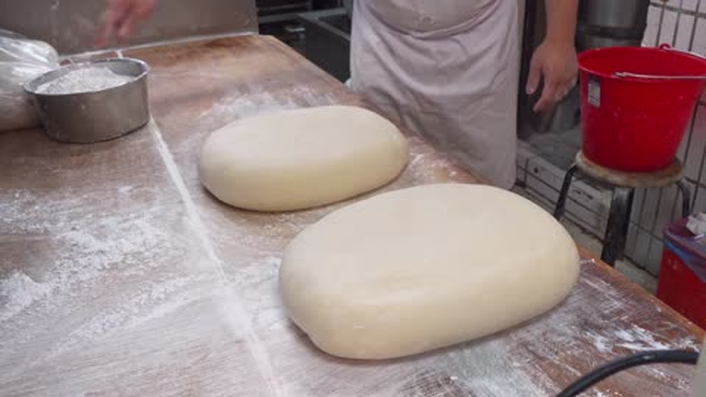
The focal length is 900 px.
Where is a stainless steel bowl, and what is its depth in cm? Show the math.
Location: (94, 103)
Edge pixels: (40, 113), (146, 94)
Span in the image = sqrt((146 - 40)^2 + (113 - 94)^2) = 108 px
Physical span ≈ 22.9 cm
Depth = focal length * physical span / span in the image = 900 * 22.9 / 108 = 190.8 cm
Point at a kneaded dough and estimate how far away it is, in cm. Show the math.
Location: (424, 269)
Edge pixels: (283, 293), (574, 246)
Span in the image = sqrt((574 - 283)^2 + (293 - 246)^2) = 295 px
Physical span ≈ 45.8 cm
Depth = focal length * physical span / span in the image = 900 * 45.8 / 295 = 139.7 cm
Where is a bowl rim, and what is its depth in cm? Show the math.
Location: (83, 65)
Edge pixels: (22, 86), (149, 66)
Span in the image = sqrt((149 - 22)^2 + (86 - 66)^2) = 129 px
Physical span ≈ 27.8 cm
Depth = focal length * physical span / span in the image = 900 * 27.8 / 129 = 194.0 cm
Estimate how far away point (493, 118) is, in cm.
219.6
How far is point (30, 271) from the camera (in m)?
1.544
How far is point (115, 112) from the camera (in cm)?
192.1
